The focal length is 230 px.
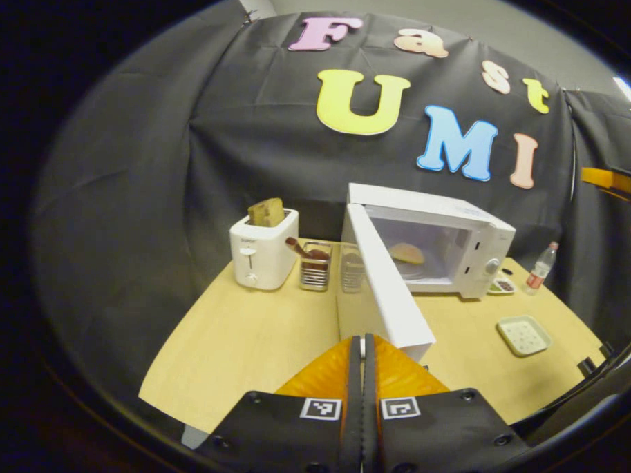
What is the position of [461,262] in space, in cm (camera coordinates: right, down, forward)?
(38.8, 8.1, 49.6)

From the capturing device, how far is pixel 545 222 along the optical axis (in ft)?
2.307

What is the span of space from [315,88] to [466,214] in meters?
0.718

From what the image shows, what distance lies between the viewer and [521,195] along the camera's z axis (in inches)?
27.87

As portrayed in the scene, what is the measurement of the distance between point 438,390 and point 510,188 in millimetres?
1124

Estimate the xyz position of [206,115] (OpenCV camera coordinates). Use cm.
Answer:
(-46.5, -53.3, 67.8)

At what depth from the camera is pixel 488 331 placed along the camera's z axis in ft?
1.251

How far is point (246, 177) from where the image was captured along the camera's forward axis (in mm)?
781

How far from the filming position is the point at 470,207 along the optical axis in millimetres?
553

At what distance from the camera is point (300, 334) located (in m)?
0.422

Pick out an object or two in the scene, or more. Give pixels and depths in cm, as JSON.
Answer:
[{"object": "wooden table", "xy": [251, 339], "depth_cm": 39.3}]

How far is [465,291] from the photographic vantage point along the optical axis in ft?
1.683

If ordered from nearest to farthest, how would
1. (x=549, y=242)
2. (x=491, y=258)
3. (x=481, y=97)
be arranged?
(x=491, y=258)
(x=481, y=97)
(x=549, y=242)

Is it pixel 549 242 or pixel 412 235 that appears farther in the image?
pixel 549 242

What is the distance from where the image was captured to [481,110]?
0.598 meters

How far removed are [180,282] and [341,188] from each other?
79.4cm

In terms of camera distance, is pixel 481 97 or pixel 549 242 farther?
pixel 549 242

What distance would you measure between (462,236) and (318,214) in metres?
0.515
